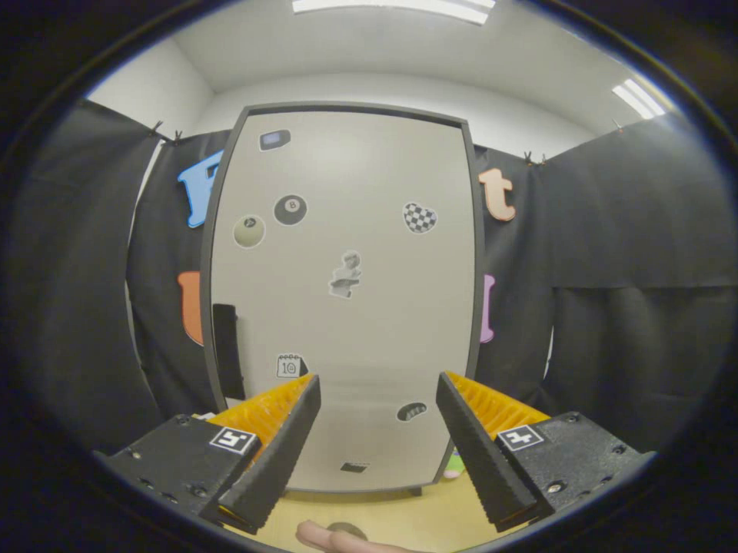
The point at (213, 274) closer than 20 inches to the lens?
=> Yes
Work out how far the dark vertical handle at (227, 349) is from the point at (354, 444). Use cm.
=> roughly 24.9 centimeters
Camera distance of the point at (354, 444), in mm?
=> Maybe 304 millimeters.
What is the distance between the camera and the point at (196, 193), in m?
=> It's about 0.862 meters away.
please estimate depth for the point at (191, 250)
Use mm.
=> About 893 millimeters from the camera.
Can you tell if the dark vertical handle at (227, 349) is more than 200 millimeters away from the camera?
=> Yes
